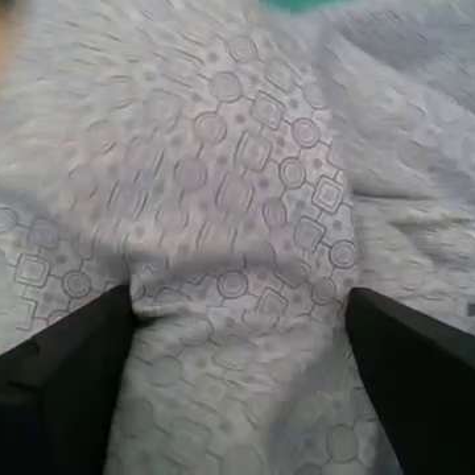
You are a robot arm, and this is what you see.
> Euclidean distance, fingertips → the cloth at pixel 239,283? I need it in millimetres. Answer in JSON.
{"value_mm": 10}
